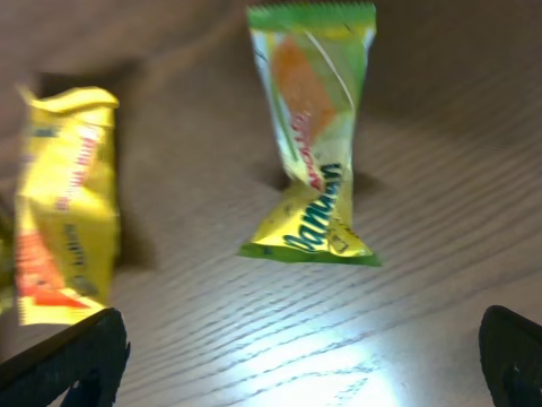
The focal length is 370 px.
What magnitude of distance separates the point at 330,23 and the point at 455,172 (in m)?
0.090

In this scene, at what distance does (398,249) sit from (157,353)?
0.146m

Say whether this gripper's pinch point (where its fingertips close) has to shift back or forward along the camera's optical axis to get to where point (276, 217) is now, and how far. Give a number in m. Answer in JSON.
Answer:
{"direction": "forward", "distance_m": 0.055}

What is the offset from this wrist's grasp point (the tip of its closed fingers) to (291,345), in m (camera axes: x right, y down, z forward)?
(0.005, 0.042, 0.102)

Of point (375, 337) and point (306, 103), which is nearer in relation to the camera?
point (306, 103)

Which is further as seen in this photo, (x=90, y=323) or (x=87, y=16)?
(x=87, y=16)

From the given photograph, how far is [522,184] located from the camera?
0.164 m

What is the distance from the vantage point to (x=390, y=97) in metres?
0.171

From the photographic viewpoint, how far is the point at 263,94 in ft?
0.601

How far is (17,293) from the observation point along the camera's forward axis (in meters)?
0.225

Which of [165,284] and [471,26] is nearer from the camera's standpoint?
[471,26]

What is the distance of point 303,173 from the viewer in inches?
6.05

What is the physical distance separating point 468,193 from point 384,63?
0.243ft

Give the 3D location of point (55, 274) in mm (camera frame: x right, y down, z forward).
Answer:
(-95, 31, 169)

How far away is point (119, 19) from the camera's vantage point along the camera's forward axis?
193 mm

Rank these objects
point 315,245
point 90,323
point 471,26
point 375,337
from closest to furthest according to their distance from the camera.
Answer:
point 90,323 < point 315,245 < point 471,26 < point 375,337

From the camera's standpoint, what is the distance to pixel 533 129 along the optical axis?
160 mm

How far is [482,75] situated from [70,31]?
8.23 inches

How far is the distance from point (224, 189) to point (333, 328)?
9.3cm

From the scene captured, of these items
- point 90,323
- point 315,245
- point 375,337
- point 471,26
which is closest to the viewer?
point 90,323

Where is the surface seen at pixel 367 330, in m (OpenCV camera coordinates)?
(0.051, 0.066, 0.188)

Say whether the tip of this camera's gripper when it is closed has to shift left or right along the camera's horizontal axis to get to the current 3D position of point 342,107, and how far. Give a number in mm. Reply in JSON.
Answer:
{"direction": "right", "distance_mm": 22}

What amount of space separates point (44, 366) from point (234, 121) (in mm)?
140

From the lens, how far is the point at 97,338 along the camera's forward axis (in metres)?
0.086

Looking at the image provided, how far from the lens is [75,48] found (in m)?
0.199

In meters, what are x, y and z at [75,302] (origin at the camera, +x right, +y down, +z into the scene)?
(-0.095, 0.048, 0.185)

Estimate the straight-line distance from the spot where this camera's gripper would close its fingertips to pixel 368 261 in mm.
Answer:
63
